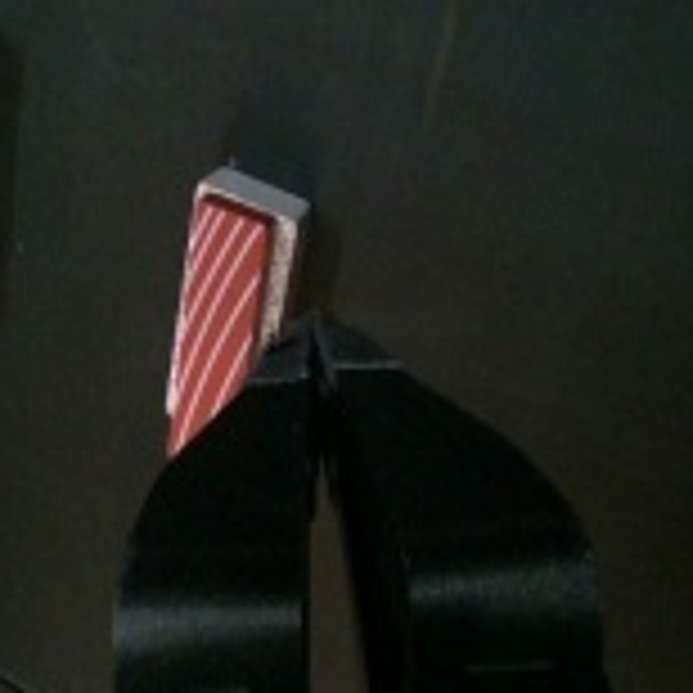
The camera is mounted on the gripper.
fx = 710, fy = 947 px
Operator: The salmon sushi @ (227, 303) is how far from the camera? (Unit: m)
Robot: Around 0.234 meters.
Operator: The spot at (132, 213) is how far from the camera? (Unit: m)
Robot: Around 0.266 meters.
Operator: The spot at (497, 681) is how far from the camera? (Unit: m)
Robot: Around 0.075 meters.
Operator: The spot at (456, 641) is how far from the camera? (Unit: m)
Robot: Around 0.075 meters.
